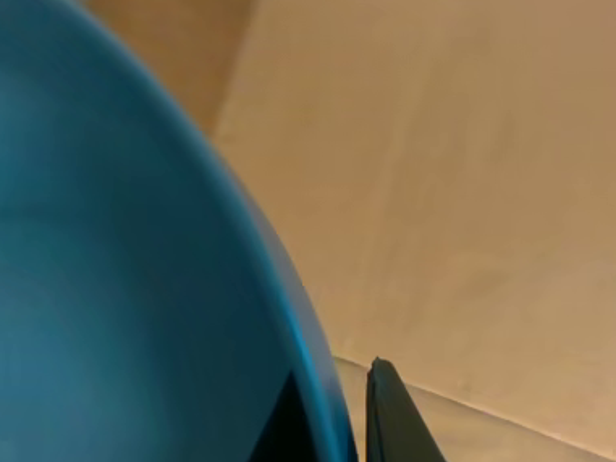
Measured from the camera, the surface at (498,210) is 360 millimetres away.
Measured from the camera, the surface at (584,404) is 324 millimetres away.
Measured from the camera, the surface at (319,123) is 429 millimetres away.
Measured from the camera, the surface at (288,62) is 448 millimetres away.
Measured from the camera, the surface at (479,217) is 365 millimetres away.
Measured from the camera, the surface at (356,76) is 420 millimetres away.
